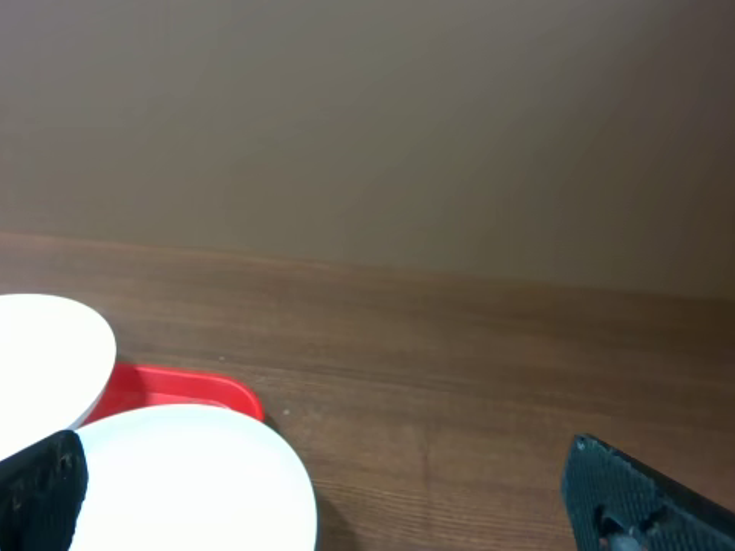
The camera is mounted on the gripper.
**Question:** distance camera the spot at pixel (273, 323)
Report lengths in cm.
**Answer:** Approximately 47.9 cm

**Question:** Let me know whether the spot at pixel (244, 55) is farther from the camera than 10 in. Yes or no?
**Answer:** Yes

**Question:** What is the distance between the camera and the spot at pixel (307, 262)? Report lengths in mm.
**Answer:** Approximately 620 mm

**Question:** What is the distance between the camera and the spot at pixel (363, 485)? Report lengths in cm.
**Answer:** Approximately 31.8 cm

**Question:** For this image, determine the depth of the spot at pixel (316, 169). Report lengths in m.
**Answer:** Approximately 0.580 m

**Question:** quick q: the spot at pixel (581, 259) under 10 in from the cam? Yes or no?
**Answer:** No

